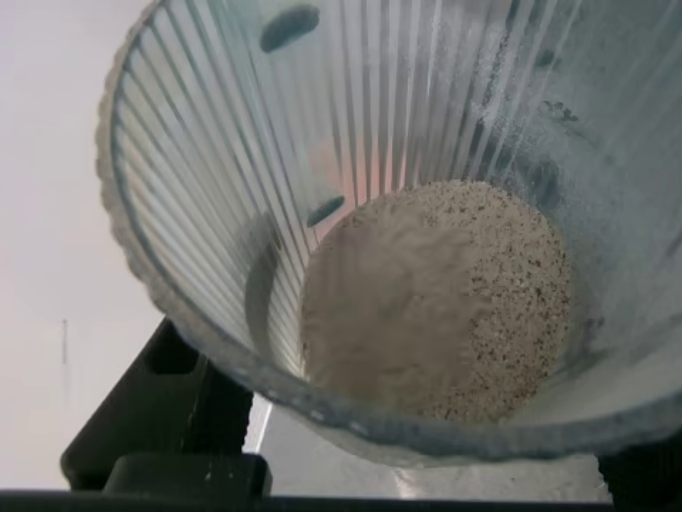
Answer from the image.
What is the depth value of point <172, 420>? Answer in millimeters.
76 millimeters.
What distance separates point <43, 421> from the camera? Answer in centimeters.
45.1 centimeters.
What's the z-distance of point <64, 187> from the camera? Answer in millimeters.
328 millimeters.
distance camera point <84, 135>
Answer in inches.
12.3 inches.
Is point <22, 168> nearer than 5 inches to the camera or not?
No.
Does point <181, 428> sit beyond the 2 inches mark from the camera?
Yes.
